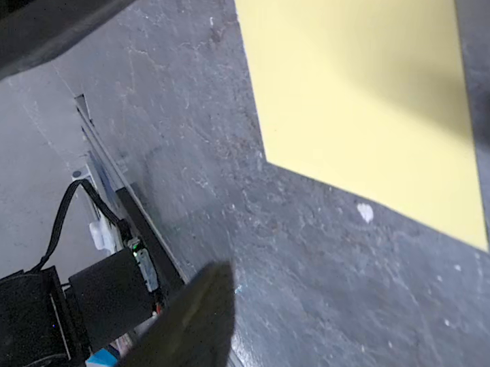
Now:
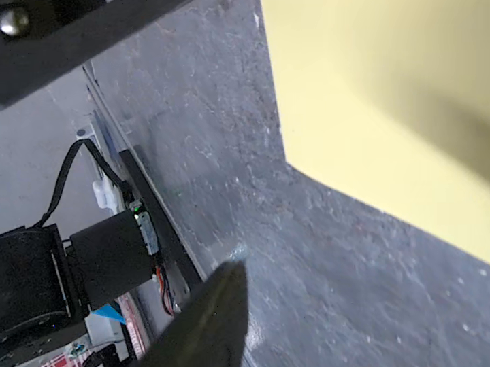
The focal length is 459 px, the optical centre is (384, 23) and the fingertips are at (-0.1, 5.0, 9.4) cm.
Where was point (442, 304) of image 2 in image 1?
[425, 304]
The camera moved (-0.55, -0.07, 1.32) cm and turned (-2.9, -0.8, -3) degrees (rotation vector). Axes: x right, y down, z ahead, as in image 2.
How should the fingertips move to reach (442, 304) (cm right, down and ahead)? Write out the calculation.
Same point in image 1: (425, 304)
Lens distortion: small
Without the rotation = (425, 304) rotated by (2.9, 0.8, 3) degrees = (416, 275)
Disparity in y = 275 - 304 = -29 px
Pixels from centre = 275 - 23 = 252 px
Depth = (focal length * move down - pixels from centre * move ahead) / disparity = (459 * (-0.07) - 252 * 1.32) / (-29) = (-32.13 - 332.64) / (-29) = -364.77 / (-29) = 12.6 cm
Right of the camera: about 1.6 cm
Down from the camera: about 7.2 cm
Offset = (right, down, depth) - fingertips = (1.6, 7.2, 12.6) - (-0.1, 5.0, 9.4) = (1.7, 2.2, 3.2) cm
Between the fingers? no
